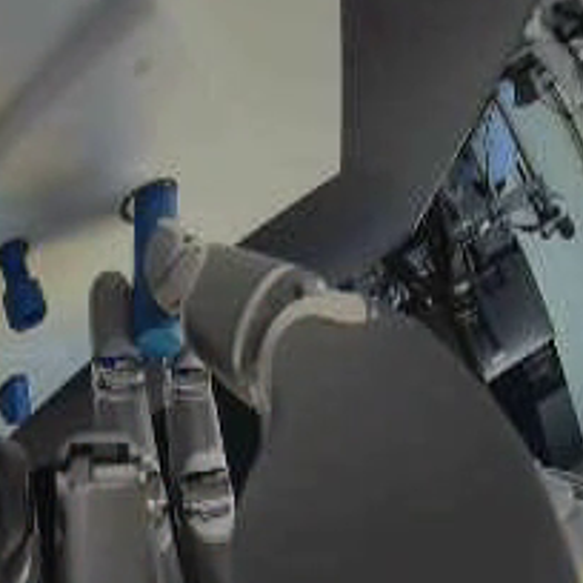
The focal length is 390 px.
1. How far from the surface at (92, 210) is the blue peg located at (152, 212) (cm)? No need to be exact. Use a full sentence.
The distance of the blue peg located at (152, 212) from the surface at (92, 210) is about 2cm.
2. Estimate depth: the blue peg located at (152, 212). I need it in cm. No need to be exact. Use a full sentence.
The camera is separated from the blue peg located at (152, 212) by 13cm.
3. Taking the surface at (18, 161) as the closer one, how much farther is the surface at (518, 275) (cm)? No need to be exact. Use a full sentence.
Along the optical axis, the surface at (518, 275) is offset behind the surface at (18, 161) by 131cm.
4. At what distance from the camera does the surface at (92, 210) appear (cm)? No need to be exact. Use a full sentence.
The estimated depth of the surface at (92, 210) from the camera is 12cm.
5. Compare the depth of the surface at (164, 170) and the surface at (87, 170); which is closer to the camera? Use a full sentence.
In the depth comparison of the surface at (164, 170) and the surface at (87, 170), the closer one is the surface at (87, 170).
6. Depth to the surface at (438, 110), please. I need it in cm. No need to be exact. Use a full sentence.
In camera coordinates, the surface at (438, 110) has a depth of 24cm.
7. What's the depth to the surface at (104, 64) (cm)? No need to be exact. Use a full sentence.
From where the picture was taken, the surface at (104, 64) is about 9cm away.
